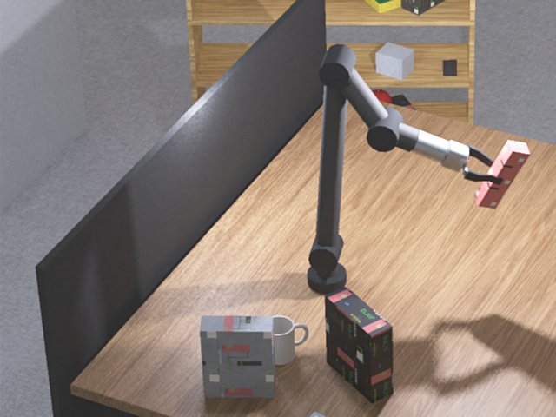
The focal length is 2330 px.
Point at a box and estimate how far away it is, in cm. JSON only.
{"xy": [238, 356], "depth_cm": 514.5}
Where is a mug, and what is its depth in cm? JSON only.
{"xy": [286, 339], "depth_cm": 526.6}
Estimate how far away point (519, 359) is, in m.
5.290
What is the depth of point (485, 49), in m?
7.545
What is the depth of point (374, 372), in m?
5.135
